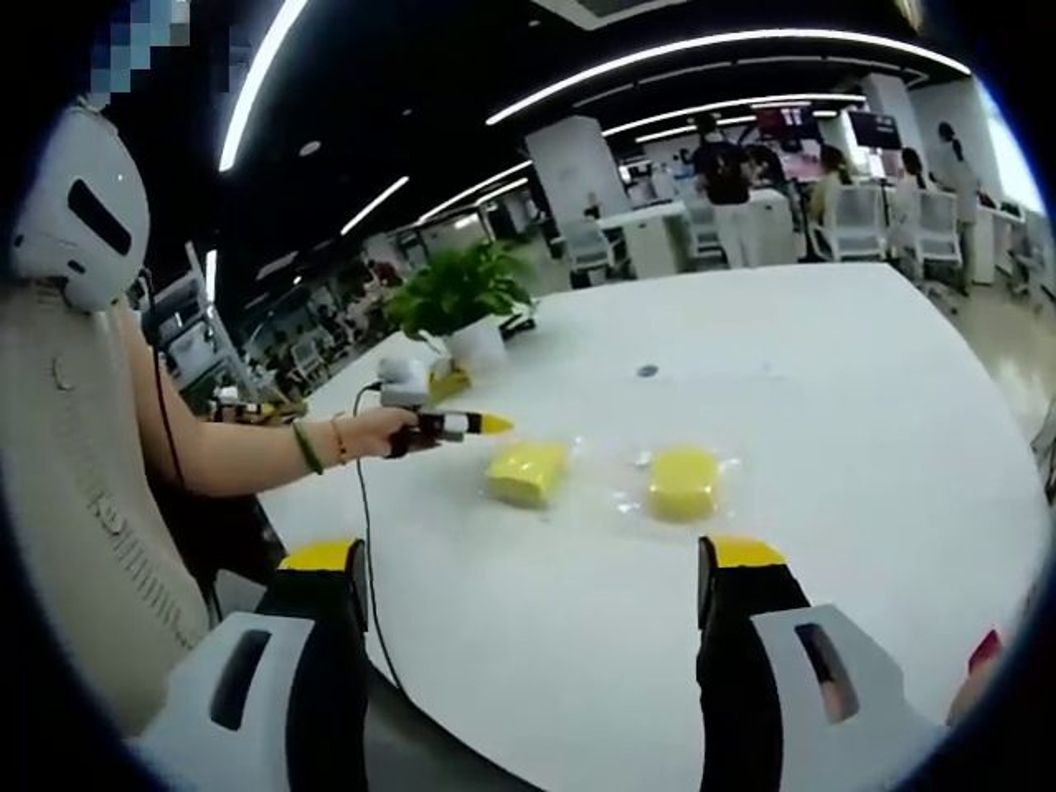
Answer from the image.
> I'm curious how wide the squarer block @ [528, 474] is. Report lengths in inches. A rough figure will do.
I'd put it at 4 inches.
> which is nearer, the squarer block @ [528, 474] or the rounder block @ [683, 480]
It looks like the rounder block is nearer.
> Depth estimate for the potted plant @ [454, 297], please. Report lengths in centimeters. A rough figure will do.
Close to 72 centimeters.
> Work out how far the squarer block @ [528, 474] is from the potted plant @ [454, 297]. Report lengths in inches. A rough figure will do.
Best guess: 18 inches.
